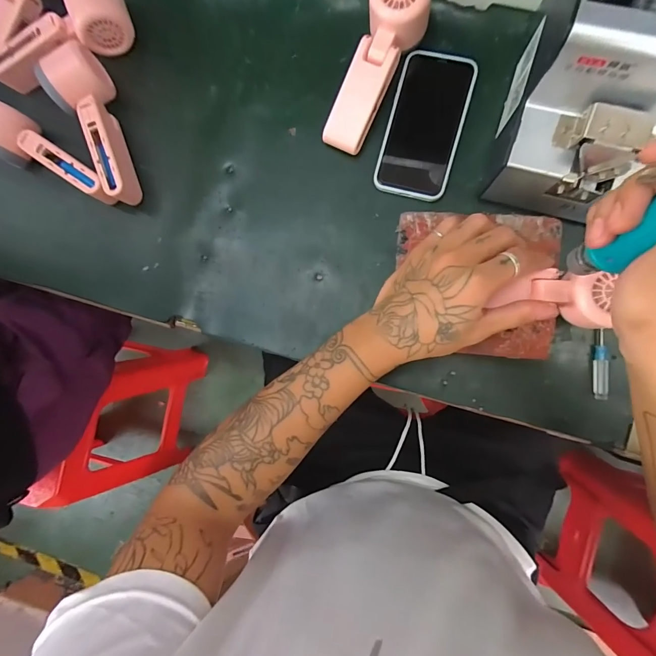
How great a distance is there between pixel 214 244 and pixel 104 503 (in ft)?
3.904

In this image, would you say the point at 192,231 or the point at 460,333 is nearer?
the point at 460,333

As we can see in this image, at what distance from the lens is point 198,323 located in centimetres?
41.2

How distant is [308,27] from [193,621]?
1.804 feet

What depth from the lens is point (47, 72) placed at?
369 millimetres

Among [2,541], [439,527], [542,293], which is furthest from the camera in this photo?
[2,541]

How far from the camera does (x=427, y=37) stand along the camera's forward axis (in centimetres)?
37.9

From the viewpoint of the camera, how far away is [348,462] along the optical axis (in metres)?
0.533

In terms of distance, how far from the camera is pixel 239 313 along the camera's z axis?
1.357 ft

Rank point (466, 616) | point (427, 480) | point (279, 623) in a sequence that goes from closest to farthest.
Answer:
1. point (279, 623)
2. point (466, 616)
3. point (427, 480)

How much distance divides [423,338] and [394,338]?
0.023 m

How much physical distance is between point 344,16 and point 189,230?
28.4 cm

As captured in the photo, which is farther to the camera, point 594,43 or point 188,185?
point 188,185

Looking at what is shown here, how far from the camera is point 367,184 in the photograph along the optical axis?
0.392 meters

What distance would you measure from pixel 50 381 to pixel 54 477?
240 millimetres

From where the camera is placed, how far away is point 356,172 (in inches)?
15.51

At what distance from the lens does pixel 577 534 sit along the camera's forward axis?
2.998ft

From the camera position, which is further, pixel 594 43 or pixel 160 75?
pixel 160 75

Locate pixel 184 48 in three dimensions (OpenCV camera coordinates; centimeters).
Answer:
(-16.2, -31.5, 41.5)

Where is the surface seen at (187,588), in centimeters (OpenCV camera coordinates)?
(-10.2, 18.9, 26.8)

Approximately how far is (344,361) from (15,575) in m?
1.584

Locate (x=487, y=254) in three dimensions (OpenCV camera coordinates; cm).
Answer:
(12.5, -5.8, 28.9)

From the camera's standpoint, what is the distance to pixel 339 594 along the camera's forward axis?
25.8 centimetres
